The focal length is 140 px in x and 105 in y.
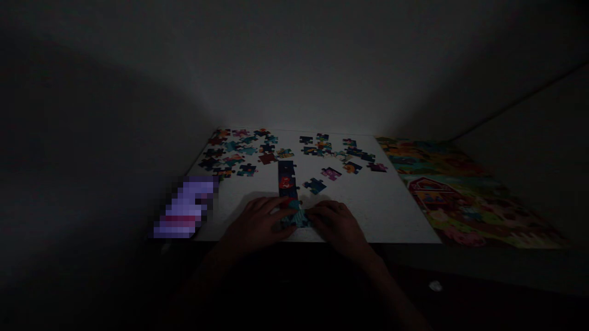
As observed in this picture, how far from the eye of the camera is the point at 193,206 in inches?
12.05

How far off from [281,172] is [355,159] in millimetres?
245

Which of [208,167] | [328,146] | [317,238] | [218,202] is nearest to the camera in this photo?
[317,238]

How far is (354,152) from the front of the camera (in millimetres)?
479

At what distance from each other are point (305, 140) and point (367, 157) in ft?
0.715

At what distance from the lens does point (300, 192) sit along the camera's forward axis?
0.352m

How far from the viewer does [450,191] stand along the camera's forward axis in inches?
15.85

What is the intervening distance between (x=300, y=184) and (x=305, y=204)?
70mm

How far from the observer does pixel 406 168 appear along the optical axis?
452 mm

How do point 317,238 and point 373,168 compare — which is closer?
point 317,238

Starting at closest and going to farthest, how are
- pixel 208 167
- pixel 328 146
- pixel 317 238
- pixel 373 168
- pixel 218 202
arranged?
pixel 317 238
pixel 218 202
pixel 208 167
pixel 373 168
pixel 328 146

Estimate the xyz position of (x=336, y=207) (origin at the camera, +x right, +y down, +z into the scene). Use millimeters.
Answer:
(90, 112, 290)

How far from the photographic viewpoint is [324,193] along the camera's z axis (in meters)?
0.357

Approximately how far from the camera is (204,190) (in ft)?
1.051

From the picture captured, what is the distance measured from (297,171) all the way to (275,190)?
0.094m

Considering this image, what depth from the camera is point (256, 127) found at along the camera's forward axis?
1.712 ft

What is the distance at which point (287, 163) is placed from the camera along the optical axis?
417 millimetres

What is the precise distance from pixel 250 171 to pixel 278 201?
0.459 ft

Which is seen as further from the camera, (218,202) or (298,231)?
(218,202)

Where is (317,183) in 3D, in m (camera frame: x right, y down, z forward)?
(0.067, 0.060, 0.376)

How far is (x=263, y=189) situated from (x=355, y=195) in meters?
0.231

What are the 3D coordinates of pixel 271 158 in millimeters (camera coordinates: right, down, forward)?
(-61, -30, 426)

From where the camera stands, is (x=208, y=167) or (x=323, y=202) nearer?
(x=323, y=202)
